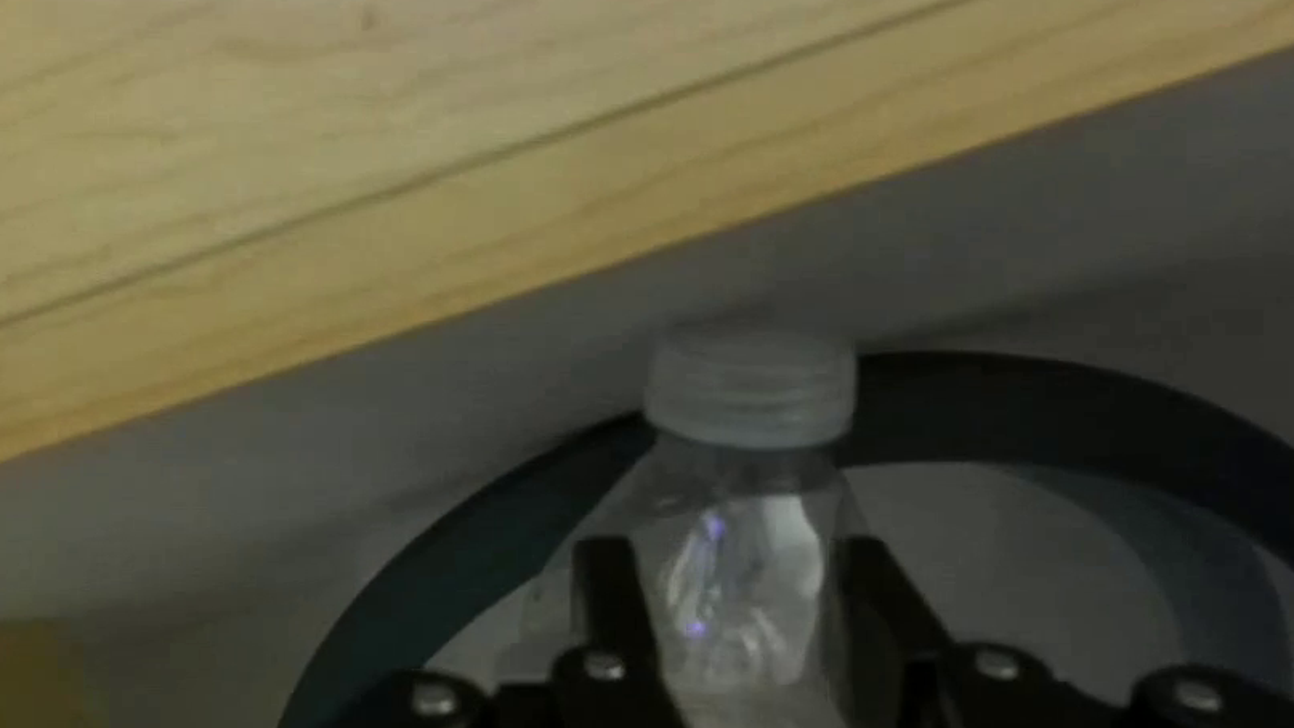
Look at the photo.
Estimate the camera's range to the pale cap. 16.6 centimeters.
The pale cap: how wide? 1.8 centimeters.
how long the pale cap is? 3.0 centimeters.
